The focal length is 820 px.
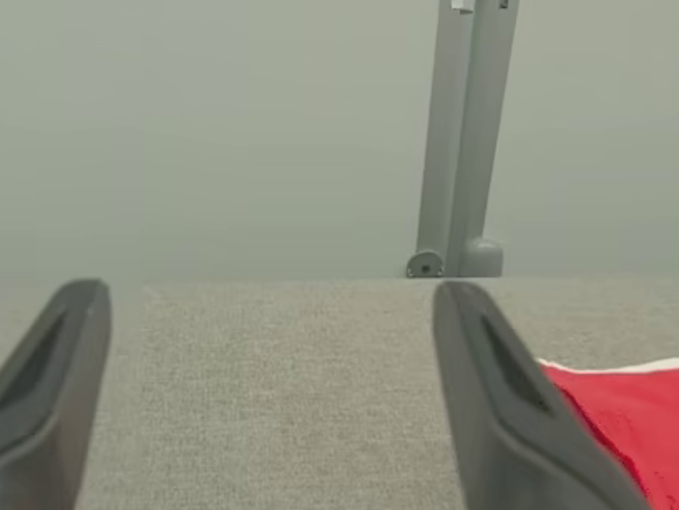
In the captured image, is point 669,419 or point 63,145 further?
point 63,145

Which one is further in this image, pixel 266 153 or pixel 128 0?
pixel 266 153

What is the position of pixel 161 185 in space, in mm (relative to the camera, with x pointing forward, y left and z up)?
(735, 162, 66)

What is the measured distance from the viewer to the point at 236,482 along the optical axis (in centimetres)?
31.5

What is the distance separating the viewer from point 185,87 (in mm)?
698

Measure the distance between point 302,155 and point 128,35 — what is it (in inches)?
7.36

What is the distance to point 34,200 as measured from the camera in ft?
2.375

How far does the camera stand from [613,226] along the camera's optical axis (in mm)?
833

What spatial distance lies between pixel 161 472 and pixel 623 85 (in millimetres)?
606

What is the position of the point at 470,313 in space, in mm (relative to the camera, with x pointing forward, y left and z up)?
(101, -16, -7)

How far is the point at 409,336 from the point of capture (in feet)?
1.400

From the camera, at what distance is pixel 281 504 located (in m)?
0.307

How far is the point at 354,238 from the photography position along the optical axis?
0.788 metres

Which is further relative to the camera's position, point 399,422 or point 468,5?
point 468,5

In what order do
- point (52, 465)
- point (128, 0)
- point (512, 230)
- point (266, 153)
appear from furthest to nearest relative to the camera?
point (512, 230) > point (266, 153) > point (128, 0) > point (52, 465)

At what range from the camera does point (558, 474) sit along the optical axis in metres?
0.079

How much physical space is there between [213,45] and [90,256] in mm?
233

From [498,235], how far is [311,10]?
0.294m

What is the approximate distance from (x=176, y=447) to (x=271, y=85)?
44.2 cm

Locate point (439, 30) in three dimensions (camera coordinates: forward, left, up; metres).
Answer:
(0.709, -0.086, 0.194)

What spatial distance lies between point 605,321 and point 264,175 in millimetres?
377

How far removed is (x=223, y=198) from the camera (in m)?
0.749

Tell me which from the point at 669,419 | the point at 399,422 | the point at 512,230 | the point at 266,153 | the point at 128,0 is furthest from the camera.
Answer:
the point at 512,230
